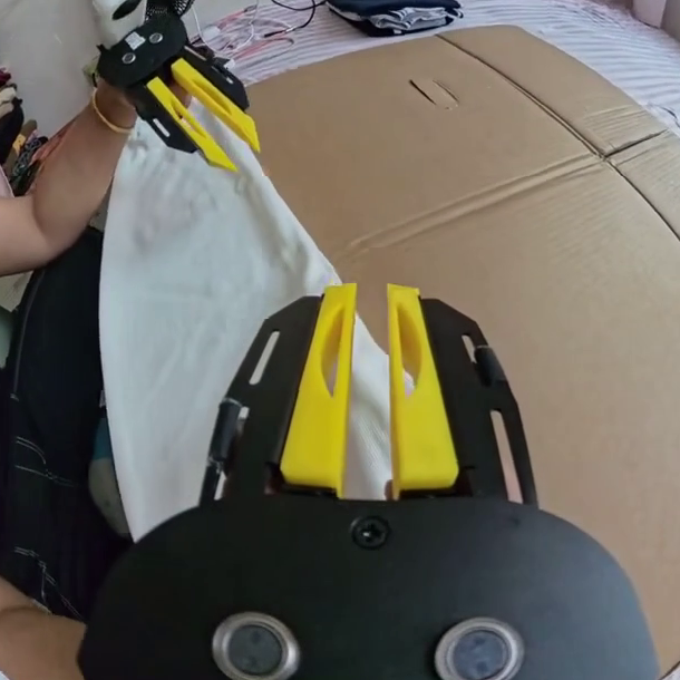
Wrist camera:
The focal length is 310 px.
Input: Depth reading at point (596, 224)?
A: 8.9 cm
B: 18.6 cm
C: 39.1 cm
Output: C: 39.1 cm
Input: Depth reading at point (468, 192)?
A: 21.1 cm
B: 30.9 cm
C: 45.3 cm
D: 14.4 cm
Output: C: 45.3 cm
Input: Depth reading at point (525, 263)?
A: 25.7 cm
B: 39.7 cm
Output: B: 39.7 cm
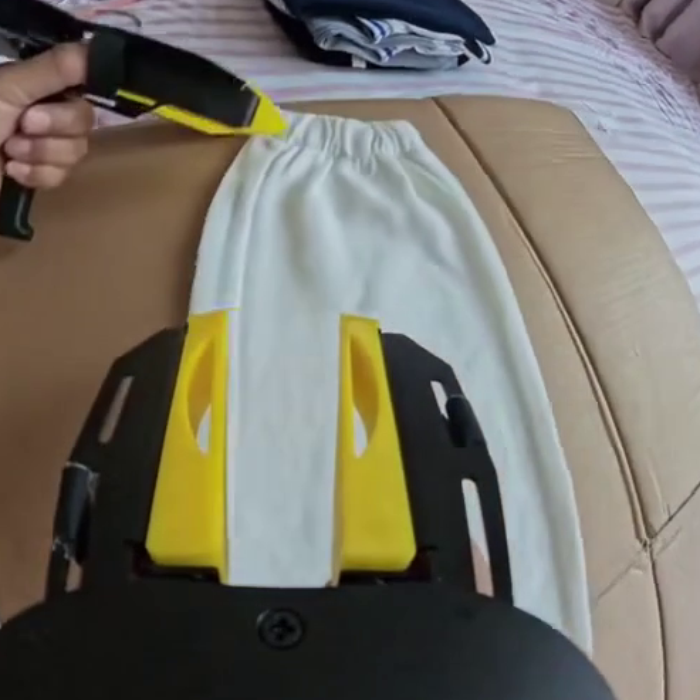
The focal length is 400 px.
Input: Depth reading at point (591, 227)?
A: 33.8 cm
B: 65.6 cm
Output: B: 65.6 cm
Input: Depth reading at point (528, 10)?
A: 101.0 cm
B: 171.4 cm
C: 290.9 cm
Output: A: 101.0 cm
Input: Depth reading at point (129, 212)?
A: 40.3 cm
B: 70.3 cm
Output: A: 40.3 cm
